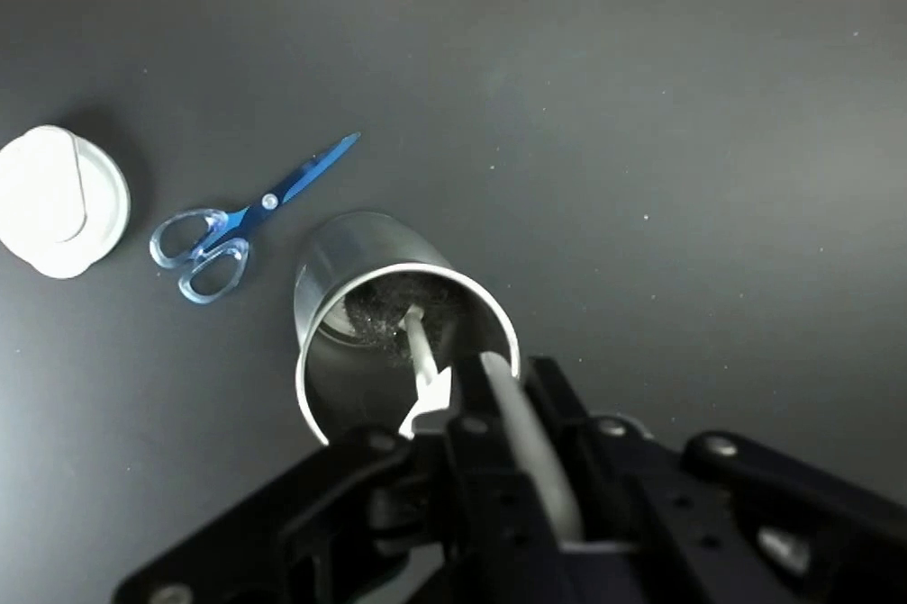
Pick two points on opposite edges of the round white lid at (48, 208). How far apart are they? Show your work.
Physical size ≈ 8.9 cm
Edge pixels: (16, 255), (94, 145)
Size in pixels = √((94 - 16)² + (255 - 145)²) = 135 px
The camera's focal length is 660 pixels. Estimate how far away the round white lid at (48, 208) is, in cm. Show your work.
Depth = focal length × physical size / size in pixels = 660 × 8.9 / 135 = 43.5 cm
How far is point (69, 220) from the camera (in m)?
0.429
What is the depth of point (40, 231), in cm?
43.0
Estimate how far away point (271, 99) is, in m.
0.440
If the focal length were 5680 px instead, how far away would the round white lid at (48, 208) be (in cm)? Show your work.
Depth = focal length × physical size / size in pixels = 5680 × 8.9 / 135 = 374.5 cm
